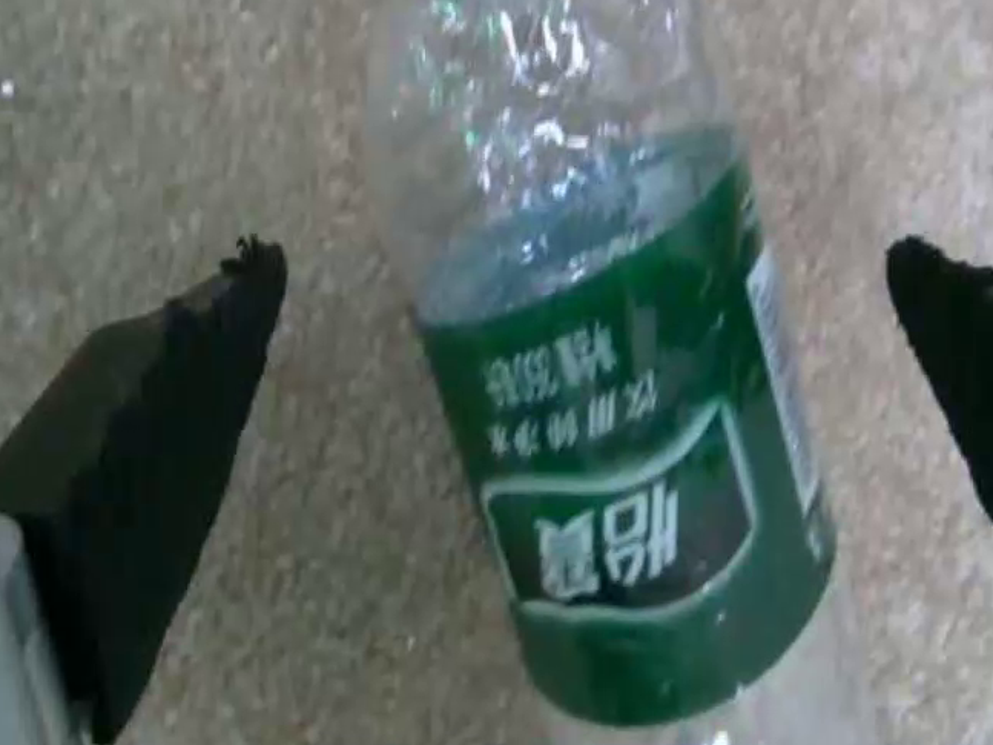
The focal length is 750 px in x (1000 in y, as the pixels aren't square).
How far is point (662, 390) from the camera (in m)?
0.105
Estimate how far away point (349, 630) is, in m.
0.154
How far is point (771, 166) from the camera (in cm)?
19.0
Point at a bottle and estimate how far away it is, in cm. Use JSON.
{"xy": [559, 175], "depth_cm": 10.4}
